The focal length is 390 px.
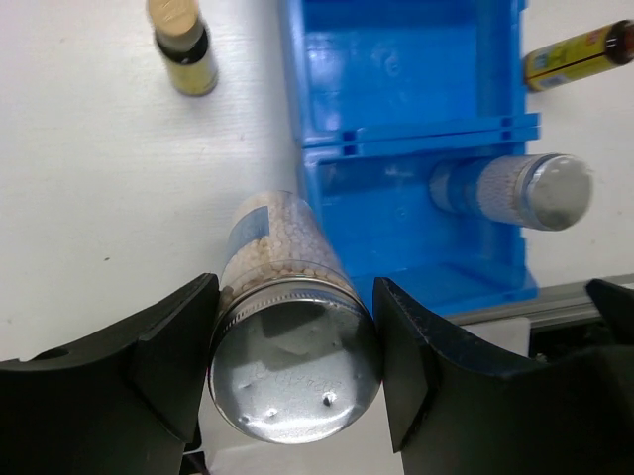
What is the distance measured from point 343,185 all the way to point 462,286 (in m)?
0.155

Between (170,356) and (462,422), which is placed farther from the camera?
(170,356)

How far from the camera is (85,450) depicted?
2.63 inches

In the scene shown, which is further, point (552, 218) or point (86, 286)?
point (86, 286)

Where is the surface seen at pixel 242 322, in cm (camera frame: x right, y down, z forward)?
(-1.9, 2.3, 11.1)

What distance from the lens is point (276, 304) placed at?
0.364 feet

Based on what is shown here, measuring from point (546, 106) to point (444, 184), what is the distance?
17.3 cm

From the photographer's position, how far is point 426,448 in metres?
0.083

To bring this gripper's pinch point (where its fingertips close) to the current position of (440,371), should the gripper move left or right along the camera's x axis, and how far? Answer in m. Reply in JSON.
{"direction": "right", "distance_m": 0.030}

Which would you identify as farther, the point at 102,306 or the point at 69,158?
the point at 102,306

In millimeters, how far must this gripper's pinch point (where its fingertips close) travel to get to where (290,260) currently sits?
16

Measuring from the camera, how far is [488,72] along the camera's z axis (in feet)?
1.303

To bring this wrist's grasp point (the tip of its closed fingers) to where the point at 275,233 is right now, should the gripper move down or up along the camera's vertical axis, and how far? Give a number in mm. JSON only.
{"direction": "up", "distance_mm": 20}

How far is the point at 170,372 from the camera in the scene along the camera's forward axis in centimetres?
9.9

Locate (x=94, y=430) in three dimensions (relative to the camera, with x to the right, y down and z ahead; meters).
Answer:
(-0.037, 0.033, 0.067)

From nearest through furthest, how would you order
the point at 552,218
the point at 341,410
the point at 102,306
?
1. the point at 341,410
2. the point at 552,218
3. the point at 102,306

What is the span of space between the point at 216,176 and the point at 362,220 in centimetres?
15.7

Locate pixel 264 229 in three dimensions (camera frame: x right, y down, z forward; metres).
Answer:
(-0.020, -0.005, 0.174)

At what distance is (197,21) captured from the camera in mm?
223

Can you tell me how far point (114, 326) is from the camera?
0.094 m

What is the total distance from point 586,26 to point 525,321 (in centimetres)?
34.8

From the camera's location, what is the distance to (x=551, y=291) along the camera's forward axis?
48.9 cm

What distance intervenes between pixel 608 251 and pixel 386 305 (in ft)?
1.705

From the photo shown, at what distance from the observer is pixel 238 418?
120 millimetres

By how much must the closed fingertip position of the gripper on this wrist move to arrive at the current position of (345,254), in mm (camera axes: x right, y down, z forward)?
(44, -2, 271)

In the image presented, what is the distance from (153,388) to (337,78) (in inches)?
14.23

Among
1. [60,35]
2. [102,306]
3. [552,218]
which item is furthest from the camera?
[102,306]
